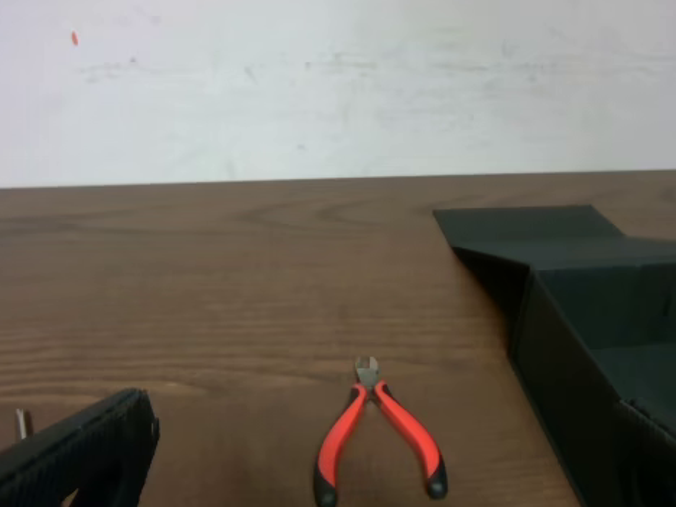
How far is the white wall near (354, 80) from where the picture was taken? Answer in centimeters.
53.6 centimeters
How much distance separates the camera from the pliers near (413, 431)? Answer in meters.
0.280 meters
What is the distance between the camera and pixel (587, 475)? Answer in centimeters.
23.1 centimeters
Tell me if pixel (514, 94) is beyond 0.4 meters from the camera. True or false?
true
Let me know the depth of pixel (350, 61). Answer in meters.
0.525 meters
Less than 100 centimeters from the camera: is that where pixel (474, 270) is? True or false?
true
